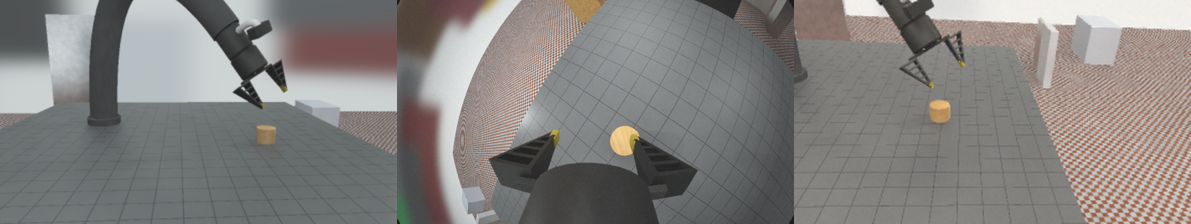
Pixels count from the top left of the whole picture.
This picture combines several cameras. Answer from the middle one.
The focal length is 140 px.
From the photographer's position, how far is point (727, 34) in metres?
0.169

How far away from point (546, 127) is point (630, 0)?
37.7 centimetres

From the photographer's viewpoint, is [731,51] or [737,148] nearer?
[737,148]

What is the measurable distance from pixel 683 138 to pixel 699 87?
0.092 metres

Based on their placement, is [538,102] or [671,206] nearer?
[671,206]

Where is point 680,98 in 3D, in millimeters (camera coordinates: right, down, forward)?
(139, -22, 199)

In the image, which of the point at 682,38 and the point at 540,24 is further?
the point at 540,24

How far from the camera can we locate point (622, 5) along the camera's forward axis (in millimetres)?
277

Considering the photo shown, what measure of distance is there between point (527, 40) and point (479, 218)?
2809mm

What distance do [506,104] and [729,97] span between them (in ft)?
7.343

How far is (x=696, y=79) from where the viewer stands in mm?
192

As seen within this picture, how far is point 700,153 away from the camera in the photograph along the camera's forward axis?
17.0 centimetres

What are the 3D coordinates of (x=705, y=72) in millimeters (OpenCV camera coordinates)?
(194, -69, 186)

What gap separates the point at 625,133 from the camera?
0.629 feet

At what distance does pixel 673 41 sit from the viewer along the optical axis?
0.217 m

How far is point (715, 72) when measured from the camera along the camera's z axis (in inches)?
6.99

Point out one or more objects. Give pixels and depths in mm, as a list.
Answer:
- cylinder (622, 139): 192 mm

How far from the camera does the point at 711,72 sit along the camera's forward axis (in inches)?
7.12
